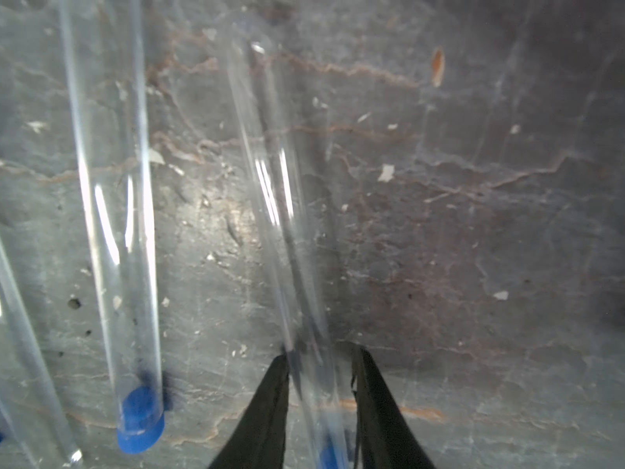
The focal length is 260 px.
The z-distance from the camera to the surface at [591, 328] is 8.6cm.
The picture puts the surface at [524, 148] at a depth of 6.6cm.
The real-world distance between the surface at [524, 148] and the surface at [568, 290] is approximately 4.8cm.
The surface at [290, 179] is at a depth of 7.5cm.
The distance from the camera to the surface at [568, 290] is 8.1cm.
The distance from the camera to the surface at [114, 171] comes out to 7.8cm.
